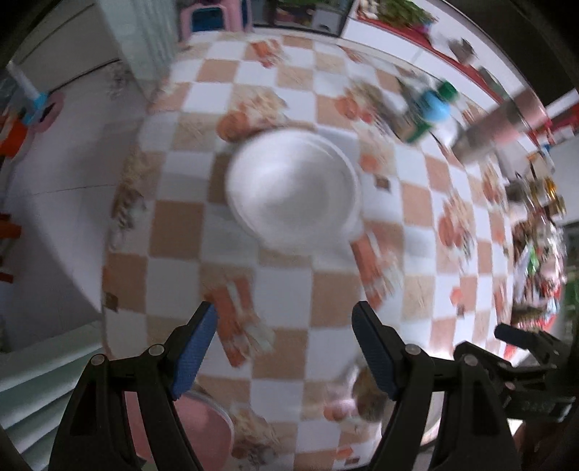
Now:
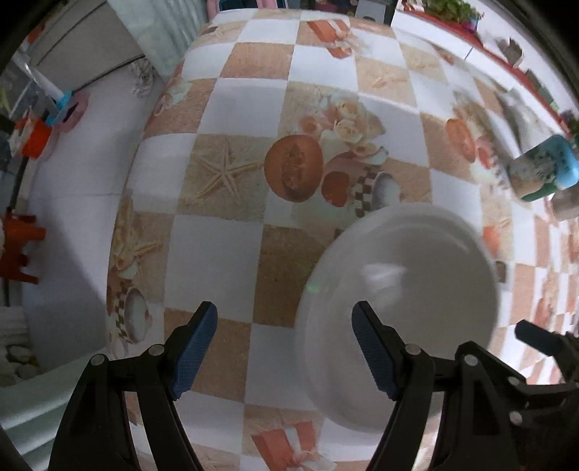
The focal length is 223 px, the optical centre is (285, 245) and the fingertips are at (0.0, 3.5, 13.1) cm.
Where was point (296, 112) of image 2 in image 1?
[235, 100]
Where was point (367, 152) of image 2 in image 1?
[274, 118]
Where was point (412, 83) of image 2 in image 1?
[314, 78]
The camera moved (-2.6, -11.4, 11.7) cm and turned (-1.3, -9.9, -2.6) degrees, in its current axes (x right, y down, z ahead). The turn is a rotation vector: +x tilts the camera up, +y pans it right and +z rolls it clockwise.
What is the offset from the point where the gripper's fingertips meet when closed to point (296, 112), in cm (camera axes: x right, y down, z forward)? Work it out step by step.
In image 1: (235, 100)
Lens distortion: too large to triangulate
Depth by eye ≈ 16.8 cm
Right of the camera ≈ 0.9 cm
Down from the camera ≈ -11.4 cm
From the fingertips = (right, down, depth) - fingertips = (0.9, -11.4, 16.8) - (0.0, 3.5, 13.1) = (0.9, -14.9, 3.7) cm
Between the fingers? no
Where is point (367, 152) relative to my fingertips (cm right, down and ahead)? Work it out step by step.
In image 1: (274, 118)
Lens distortion: too large to triangulate
Depth by eye ≈ 16.2 cm
Right of the camera ≈ 6.7 cm
Down from the camera ≈ -7.5 cm
From the fingertips = (right, down, depth) - fingertips = (6.7, -7.5, 16.2) - (0.0, 3.5, 13.1) = (6.7, -11.0, 3.1) cm
Between the fingers? no
